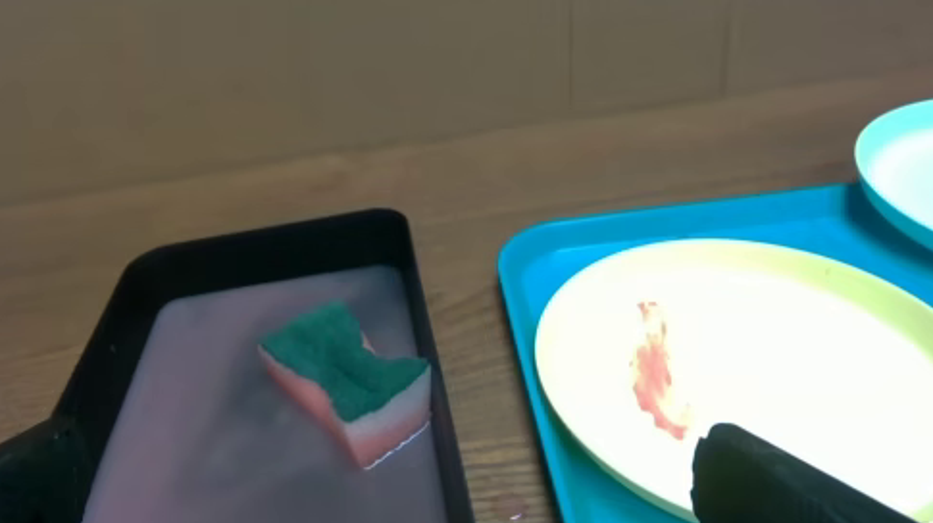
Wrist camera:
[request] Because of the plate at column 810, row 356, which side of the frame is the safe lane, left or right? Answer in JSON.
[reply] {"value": "left"}
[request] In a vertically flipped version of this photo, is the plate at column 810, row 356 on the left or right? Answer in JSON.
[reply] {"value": "right"}
